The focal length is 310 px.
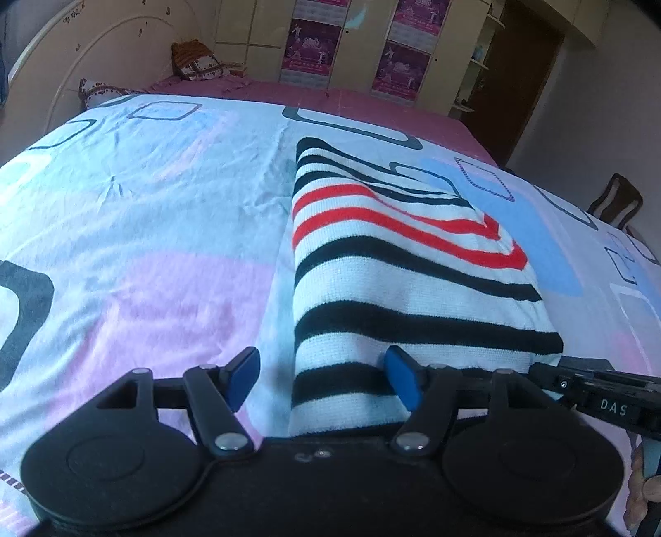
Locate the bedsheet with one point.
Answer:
(136, 231)

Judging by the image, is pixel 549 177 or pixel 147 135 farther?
pixel 549 177

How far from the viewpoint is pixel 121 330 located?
0.154m

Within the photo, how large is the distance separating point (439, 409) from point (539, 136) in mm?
3830

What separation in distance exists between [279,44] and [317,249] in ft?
8.226

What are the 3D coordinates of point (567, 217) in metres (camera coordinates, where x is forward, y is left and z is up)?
(0.512, -0.546, 0.139)

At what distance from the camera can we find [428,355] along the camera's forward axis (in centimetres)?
15.3

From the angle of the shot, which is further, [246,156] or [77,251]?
[246,156]

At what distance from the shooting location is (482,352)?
6.34 inches

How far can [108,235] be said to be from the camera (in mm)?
200

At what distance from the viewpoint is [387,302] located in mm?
162

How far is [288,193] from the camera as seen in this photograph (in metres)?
0.295

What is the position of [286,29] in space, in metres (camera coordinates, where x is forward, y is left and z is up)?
(1.768, 0.278, 1.936)

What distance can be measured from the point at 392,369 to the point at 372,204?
13.0cm

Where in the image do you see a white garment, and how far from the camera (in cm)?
(396,264), 18.0 cm

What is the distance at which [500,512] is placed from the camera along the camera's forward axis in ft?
0.116

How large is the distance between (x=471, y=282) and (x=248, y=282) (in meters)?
0.153

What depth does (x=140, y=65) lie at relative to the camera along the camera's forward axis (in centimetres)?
96.7

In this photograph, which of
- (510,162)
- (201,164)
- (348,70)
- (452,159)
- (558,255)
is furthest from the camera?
(510,162)
